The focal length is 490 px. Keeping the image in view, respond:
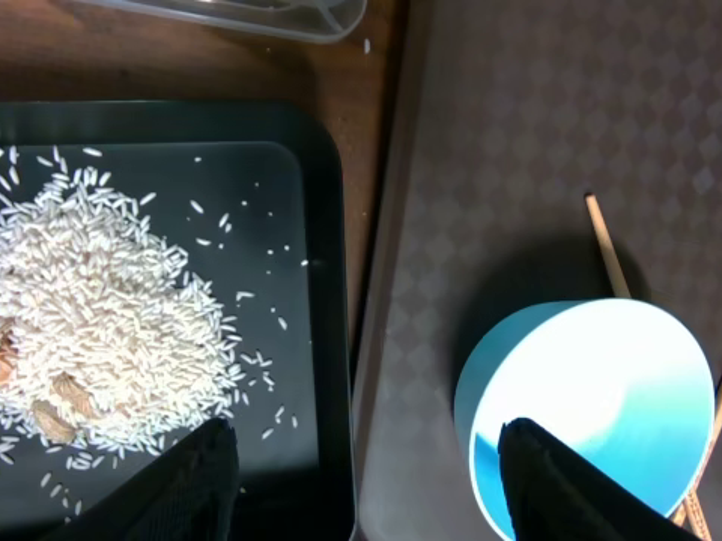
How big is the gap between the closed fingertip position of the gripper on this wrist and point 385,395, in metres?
0.140

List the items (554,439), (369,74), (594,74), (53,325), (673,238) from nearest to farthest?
(554,439) → (53,325) → (369,74) → (594,74) → (673,238)

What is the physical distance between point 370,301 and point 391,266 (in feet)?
0.061

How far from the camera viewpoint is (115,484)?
0.694 ft

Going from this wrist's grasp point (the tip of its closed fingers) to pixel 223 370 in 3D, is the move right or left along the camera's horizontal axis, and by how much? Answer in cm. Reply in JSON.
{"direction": "left", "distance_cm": 6.0}

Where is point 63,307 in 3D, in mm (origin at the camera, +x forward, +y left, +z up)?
(185, 113, -14)

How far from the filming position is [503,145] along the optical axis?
0.228 meters

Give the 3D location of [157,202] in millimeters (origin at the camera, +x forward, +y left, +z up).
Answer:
(198, 82, 28)

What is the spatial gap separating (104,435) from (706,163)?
12.60 inches

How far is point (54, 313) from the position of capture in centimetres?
18.4

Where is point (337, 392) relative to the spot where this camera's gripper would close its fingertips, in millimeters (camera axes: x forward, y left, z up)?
(109, 10, -17)

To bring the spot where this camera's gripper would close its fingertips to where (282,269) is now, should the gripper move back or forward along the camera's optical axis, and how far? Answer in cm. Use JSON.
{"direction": "forward", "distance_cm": 11.8}

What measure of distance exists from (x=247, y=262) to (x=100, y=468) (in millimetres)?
109

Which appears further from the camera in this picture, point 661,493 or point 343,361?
point 661,493

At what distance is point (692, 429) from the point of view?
0.222m

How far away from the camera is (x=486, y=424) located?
24.3 centimetres

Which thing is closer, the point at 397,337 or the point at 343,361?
the point at 343,361

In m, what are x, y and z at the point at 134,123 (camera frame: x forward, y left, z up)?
(0.178, 0.082, 0.053)

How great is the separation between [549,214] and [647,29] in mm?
103

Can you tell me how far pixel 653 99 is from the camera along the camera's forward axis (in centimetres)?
24.1

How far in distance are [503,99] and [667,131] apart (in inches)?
3.67

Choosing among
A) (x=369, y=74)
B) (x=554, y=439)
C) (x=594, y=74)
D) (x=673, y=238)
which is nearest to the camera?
(x=554, y=439)

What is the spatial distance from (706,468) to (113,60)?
371mm

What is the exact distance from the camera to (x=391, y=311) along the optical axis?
0.227 metres

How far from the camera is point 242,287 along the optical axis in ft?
0.692

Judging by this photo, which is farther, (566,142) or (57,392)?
(566,142)

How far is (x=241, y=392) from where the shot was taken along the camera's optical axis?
0.713 feet
